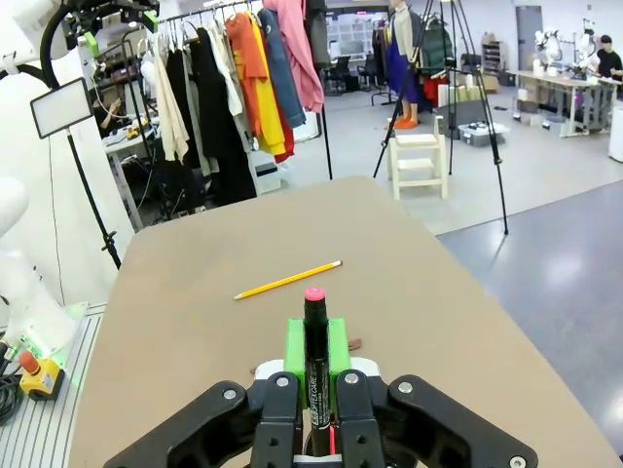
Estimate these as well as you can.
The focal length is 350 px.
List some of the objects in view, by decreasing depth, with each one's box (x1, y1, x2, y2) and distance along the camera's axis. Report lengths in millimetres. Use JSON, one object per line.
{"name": "clothes rack", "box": [371, 20, 393, 106], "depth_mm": 5155}
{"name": "mannequin", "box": [389, 0, 421, 130], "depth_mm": 3642}
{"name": "white step stool", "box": [387, 116, 448, 200], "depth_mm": 2517}
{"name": "yellow shirt", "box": [251, 18, 285, 155], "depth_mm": 1741}
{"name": "orange shirt", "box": [226, 13, 268, 137], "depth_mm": 1546}
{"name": "pink shirt", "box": [264, 0, 324, 112], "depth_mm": 1504}

